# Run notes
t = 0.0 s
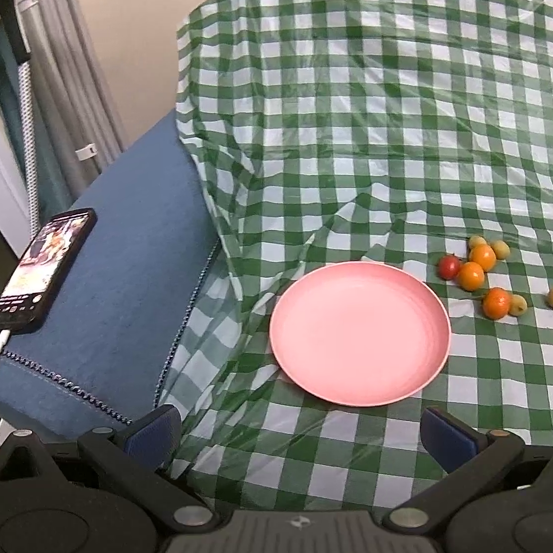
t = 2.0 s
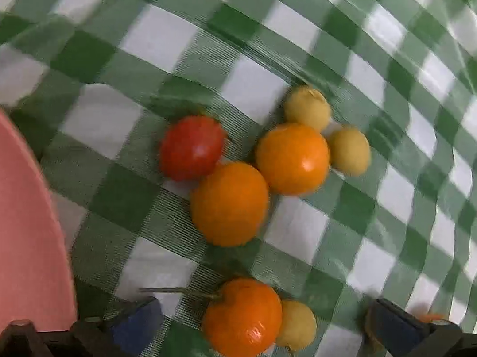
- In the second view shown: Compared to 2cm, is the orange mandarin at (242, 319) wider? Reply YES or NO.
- YES.
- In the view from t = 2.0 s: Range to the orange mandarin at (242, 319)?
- The orange mandarin at (242, 319) sits about 14.3cm away.
